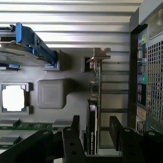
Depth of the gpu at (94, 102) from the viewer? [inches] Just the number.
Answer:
8.1
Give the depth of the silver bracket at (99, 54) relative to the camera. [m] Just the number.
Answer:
0.149
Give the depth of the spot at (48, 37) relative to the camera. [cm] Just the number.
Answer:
27.8
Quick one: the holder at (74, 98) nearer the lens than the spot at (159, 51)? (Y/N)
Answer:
N
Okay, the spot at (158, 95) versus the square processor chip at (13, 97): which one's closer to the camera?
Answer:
spot at (158, 95)
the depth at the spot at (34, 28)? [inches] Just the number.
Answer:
11.0
